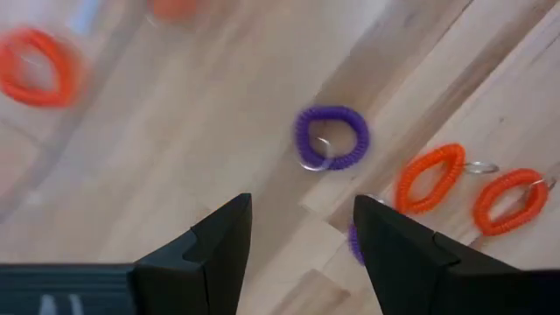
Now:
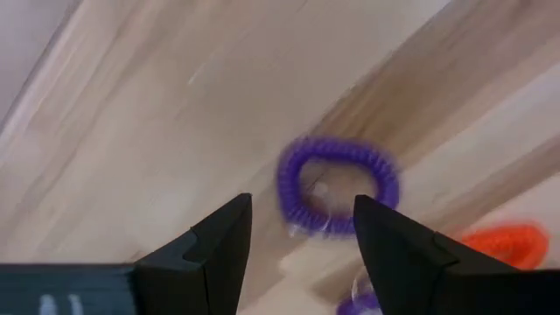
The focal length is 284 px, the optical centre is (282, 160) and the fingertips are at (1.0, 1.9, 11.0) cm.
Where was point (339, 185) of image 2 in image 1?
[334, 133]
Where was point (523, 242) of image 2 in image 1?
[452, 155]
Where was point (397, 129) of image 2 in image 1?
[361, 93]
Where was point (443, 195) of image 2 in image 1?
[396, 135]
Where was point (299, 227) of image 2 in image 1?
[314, 167]
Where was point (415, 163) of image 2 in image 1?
[376, 114]
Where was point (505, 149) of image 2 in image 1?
[424, 98]
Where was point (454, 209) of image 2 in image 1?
[406, 141]
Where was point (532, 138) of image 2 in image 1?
[437, 90]
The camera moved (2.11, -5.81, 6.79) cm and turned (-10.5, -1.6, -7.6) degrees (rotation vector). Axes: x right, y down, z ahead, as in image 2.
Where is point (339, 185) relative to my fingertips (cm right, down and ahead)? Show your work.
Match in image 1: (334, 133)
Lens distortion: small
With the camera's turn undone = (334, 133) rotated by (10.5, 1.6, 7.6) degrees = (351, 87)
Shift in y = 87 - 185 = -98 px
Pixels from centre = 87 - 160 = -73 px
Depth = (focal length * move down - pixels from centre * move ahead) / shift = (284 * (-5.81) - (-73) * 6.79) / (-98) = (-1650.04 - (-495.67)) / (-98) = -1154.37 / (-98) = 11.8 cm
Right of the camera = (x - centre x) * depth / focal length = (339 - 282) * 11.8 / 284 = 2.4 cm
Down from the camera = (y - centre y) * depth / focal length = (185 - 160) * 11.8 / 284 = 1.0 cm
Offset = (right, down, depth) - fingertips = (2.4, 1.0, 11.8) - (1.0, 1.9, 11.0) = (1.4, -0.9, 0.8) cm
Would the fingertips close on that exact spot? maybe
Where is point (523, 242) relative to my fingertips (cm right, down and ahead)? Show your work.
Match in image 1: (452, 155)
Lens distortion: small
With the camera's turn undone = (452, 155) rotated by (10.5, 1.6, 7.6) degrees = (468, 126)
Shift in y = 126 - 242 = -116 px
Pixels from centre = 126 - 160 = -34 px
Depth = (focal length * move down - pixels from centre * move ahead) / shift = (284 * (-5.81) - (-34) * 6.79) / (-116) = (-1650.04 - (-230.86)) / (-116) = -1419.18 / (-116) = 12.2 cm
Right of the camera ≈ 10.5 cm
Down from the camera ≈ 3.6 cm
Offset = (right, down, depth) - fingertips = (10.5, 3.6, 12.2) - (1.0, 1.9, 11.0) = (9.5, 1.7, 1.2) cm
Would the fingertips close on that exact spot? no
